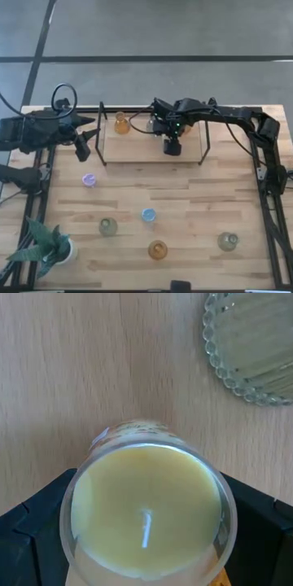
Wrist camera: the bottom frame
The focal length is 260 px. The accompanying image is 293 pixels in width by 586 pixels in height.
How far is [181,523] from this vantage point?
0.082 meters

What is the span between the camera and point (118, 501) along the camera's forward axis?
7.8 cm

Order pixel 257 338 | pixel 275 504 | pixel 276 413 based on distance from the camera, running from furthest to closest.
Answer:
pixel 276 413, pixel 257 338, pixel 275 504

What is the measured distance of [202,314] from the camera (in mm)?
112

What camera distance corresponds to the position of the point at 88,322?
0.105 m

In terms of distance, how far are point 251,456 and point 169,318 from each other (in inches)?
2.83

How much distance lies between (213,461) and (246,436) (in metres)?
0.019

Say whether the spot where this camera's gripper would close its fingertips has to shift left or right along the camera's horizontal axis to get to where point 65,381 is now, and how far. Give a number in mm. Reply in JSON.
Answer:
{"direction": "left", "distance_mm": 33}

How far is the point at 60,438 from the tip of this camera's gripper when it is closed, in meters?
0.041

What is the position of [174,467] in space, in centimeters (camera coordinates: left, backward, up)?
(-0.8, -7.8, -0.8)

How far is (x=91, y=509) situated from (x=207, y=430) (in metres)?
0.067

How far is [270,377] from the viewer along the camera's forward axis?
104 mm

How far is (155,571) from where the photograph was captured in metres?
0.085

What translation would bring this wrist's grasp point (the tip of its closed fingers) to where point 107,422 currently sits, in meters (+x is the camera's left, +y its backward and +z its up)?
(0.016, -0.003, 0.025)

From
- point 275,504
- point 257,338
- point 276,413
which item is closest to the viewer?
point 275,504

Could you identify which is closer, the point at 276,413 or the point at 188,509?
the point at 188,509

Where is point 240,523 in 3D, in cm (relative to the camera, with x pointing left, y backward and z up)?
(-2.7, -7.9, -2.4)

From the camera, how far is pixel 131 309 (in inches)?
4.21

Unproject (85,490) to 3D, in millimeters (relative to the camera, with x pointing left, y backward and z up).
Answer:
(18, -77, -15)

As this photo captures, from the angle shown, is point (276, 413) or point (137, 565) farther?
point (276, 413)

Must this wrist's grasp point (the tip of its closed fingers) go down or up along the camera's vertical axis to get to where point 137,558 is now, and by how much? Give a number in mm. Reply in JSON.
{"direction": "down", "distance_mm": 20}

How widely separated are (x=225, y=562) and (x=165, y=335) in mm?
87

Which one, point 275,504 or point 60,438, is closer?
point 275,504

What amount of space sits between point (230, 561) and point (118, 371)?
0.263 feet

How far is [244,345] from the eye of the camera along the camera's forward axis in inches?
4.03

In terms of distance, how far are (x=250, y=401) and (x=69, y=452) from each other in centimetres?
8.3

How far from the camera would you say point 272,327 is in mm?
93
